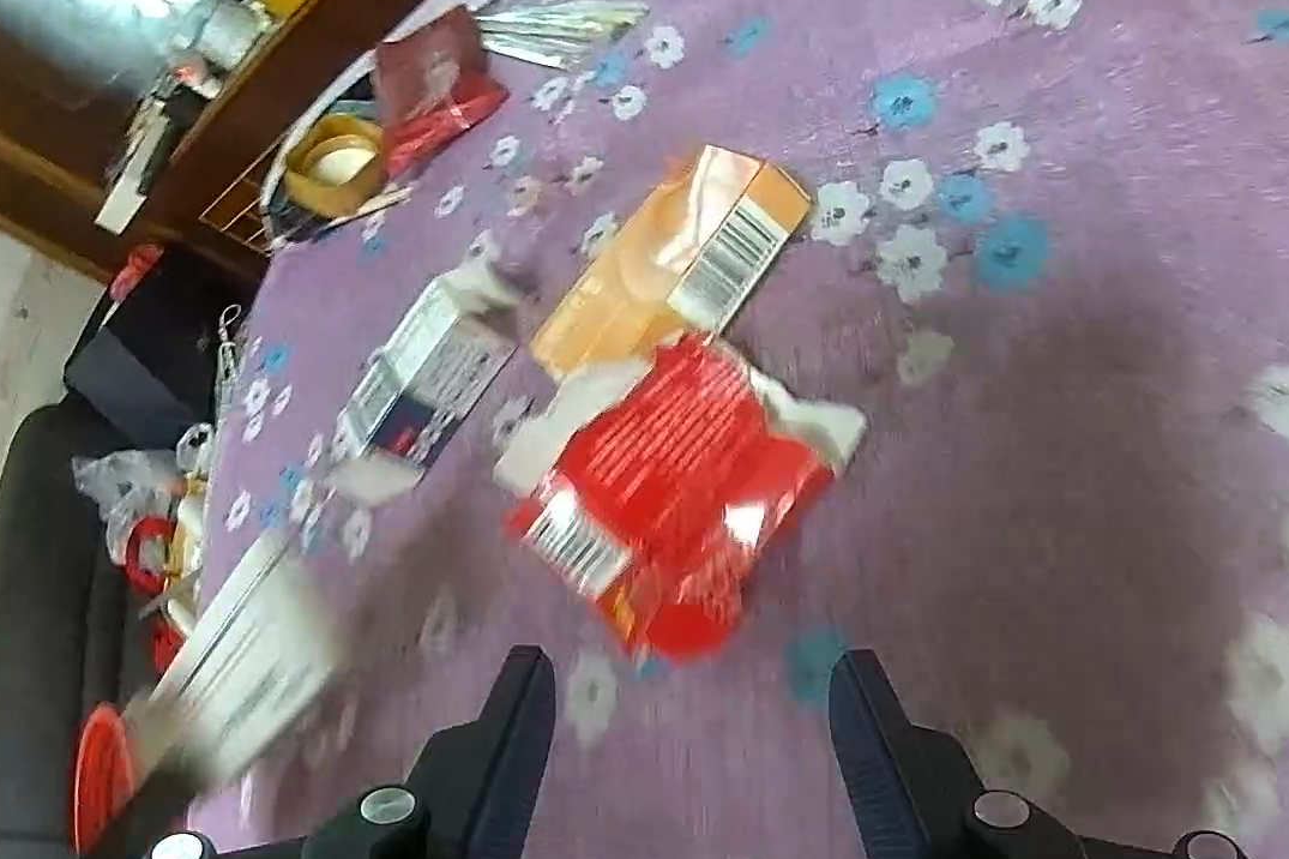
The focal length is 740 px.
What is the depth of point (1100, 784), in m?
0.139
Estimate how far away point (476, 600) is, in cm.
26.6
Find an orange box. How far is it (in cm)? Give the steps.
Pixel: (704, 238)
Endpoints: (601, 362), (768, 164)
Size in the image = √((768 − 601)² + (362 − 164)²) = 259 px
Real size ≈ 8.4 cm
Distance = focal length × real size ÷ size in the image = 740 × 8.4 ÷ 259 = 24.0 cm
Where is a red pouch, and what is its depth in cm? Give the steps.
Pixel: (672, 492)
Endpoints: (585, 599), (767, 418)
Size in the image = √((767 − 585)² + (599 − 418)²) = 257 px
Real size ≈ 7.7 cm
Distance = focal length × real size ÷ size in the image = 740 × 7.7 ÷ 257 = 22.2 cm
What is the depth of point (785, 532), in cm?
20.7
